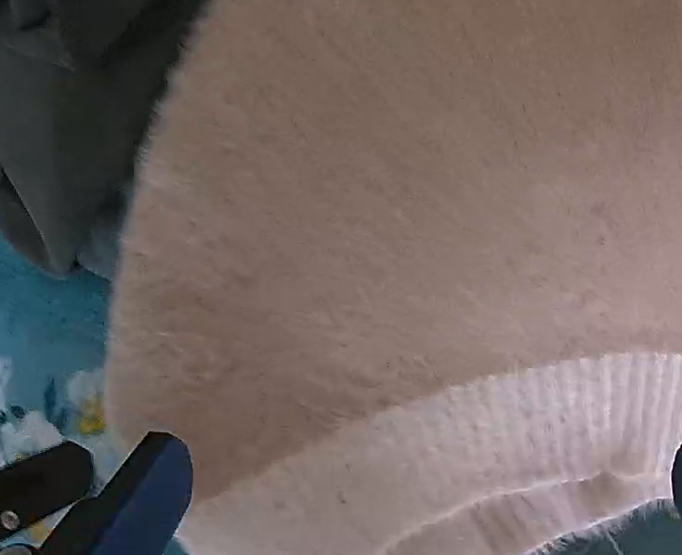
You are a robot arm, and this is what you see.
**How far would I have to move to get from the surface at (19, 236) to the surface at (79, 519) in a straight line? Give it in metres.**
About 0.247 metres

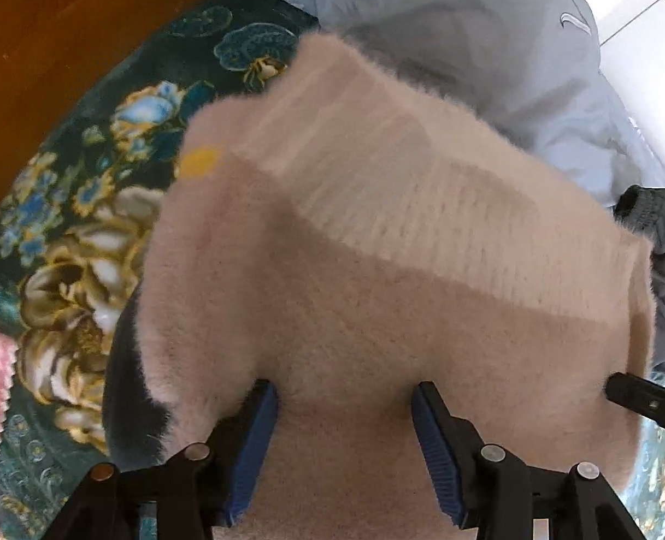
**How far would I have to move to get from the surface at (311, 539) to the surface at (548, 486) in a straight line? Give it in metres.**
About 0.078 metres

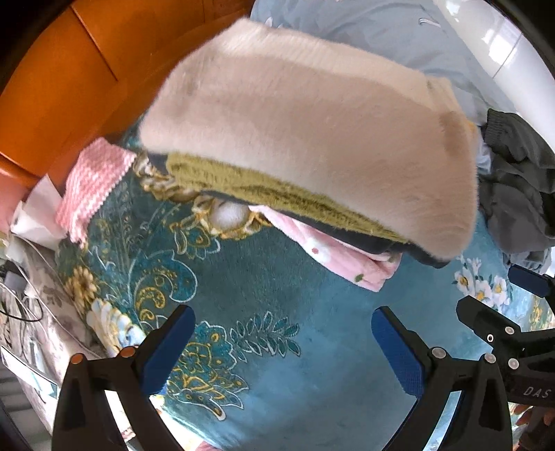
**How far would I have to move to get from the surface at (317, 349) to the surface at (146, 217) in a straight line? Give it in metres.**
About 0.314 metres

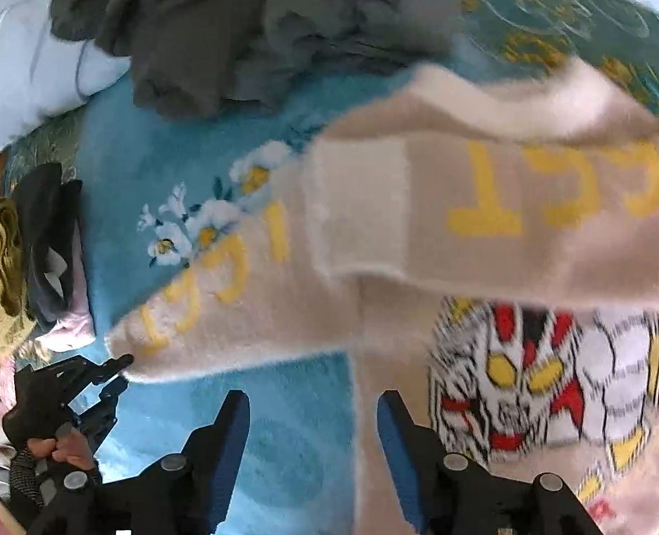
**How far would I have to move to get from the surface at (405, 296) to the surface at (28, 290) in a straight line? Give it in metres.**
About 0.413 metres

